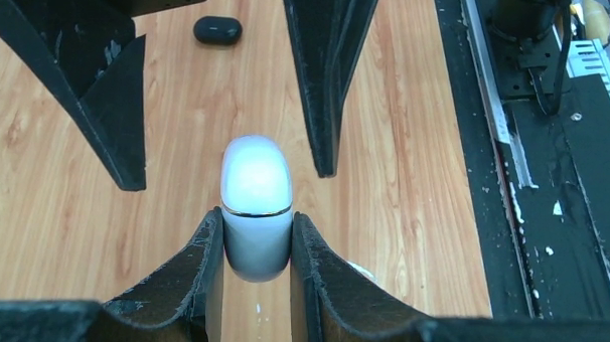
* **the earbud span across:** 2 cm
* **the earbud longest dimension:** 5 cm
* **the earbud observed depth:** 13 cm
